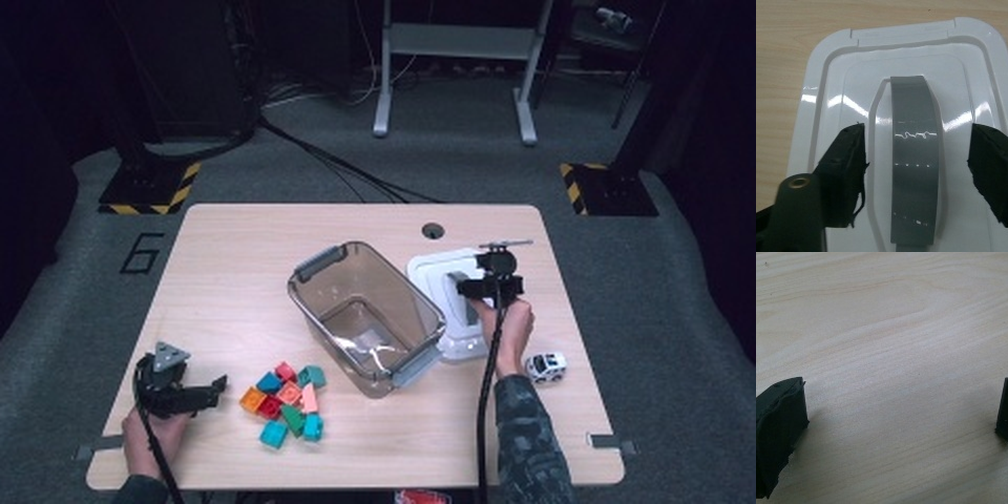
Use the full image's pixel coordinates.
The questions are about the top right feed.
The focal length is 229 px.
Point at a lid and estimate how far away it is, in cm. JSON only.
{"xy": [834, 67], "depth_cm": 20.0}
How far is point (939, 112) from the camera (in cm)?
17.4
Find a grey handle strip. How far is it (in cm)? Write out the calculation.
Position in the image: (914, 115)
Endpoints: (892, 164), (939, 164)
Apparent span = 939 - 892 = 47 px
Real span ≈ 2.5 cm
Depth = focal length × real span / apparent span = 229 × 2.5 / 47 = 12.2 cm
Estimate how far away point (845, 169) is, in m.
0.072
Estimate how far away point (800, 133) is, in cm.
17.7
